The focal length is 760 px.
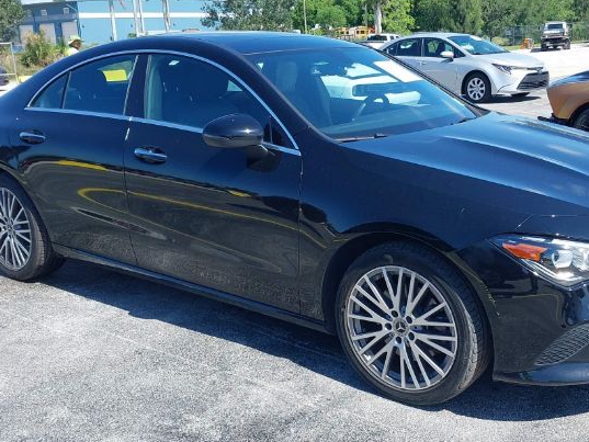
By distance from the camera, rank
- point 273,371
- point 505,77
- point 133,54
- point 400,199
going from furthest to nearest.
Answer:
point 505,77 → point 133,54 → point 273,371 → point 400,199

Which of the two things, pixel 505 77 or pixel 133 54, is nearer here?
pixel 133 54

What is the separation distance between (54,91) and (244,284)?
207cm

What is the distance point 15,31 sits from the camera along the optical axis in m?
38.4

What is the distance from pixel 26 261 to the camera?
530cm

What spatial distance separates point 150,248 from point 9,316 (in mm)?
1134

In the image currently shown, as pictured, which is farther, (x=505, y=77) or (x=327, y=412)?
(x=505, y=77)

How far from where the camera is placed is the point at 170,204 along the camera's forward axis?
4180 mm

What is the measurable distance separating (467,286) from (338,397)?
34.3 inches

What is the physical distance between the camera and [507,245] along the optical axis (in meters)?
3.00

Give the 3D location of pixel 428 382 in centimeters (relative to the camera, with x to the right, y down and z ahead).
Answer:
(60, 72, 334)

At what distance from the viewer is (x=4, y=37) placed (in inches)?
1483

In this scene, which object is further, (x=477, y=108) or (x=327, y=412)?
(x=477, y=108)

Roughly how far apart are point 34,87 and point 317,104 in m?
2.27

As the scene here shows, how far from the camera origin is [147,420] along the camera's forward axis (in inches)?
136

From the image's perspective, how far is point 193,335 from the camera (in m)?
4.37

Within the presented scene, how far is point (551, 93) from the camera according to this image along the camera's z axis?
8.53m

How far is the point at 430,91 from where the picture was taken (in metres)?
4.61

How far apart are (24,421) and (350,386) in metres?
1.51

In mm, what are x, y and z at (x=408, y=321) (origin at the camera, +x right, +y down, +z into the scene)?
(507, 449, 3334)

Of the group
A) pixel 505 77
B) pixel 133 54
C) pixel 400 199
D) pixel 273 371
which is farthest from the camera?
pixel 505 77

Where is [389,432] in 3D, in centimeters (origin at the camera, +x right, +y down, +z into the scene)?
(41, 91, 322)

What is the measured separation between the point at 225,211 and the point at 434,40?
13.6 meters
